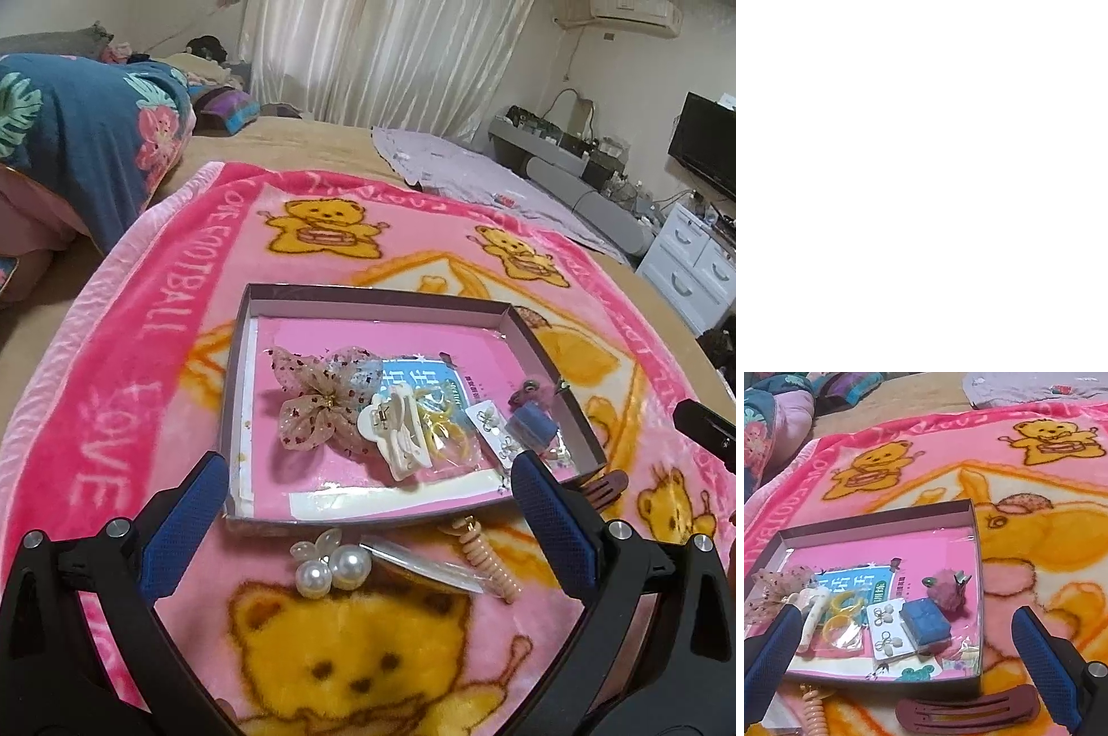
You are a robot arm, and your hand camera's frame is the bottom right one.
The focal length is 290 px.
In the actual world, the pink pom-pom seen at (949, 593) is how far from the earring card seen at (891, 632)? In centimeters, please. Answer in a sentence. The pink pom-pom seen at (949, 593) and the earring card seen at (891, 632) are 6.7 cm apart.
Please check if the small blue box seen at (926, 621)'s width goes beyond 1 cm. Yes.
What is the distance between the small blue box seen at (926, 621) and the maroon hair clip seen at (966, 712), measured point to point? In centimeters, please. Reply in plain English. Straight-line distance, the small blue box seen at (926, 621) to the maroon hair clip seen at (966, 712): 8.5 cm.
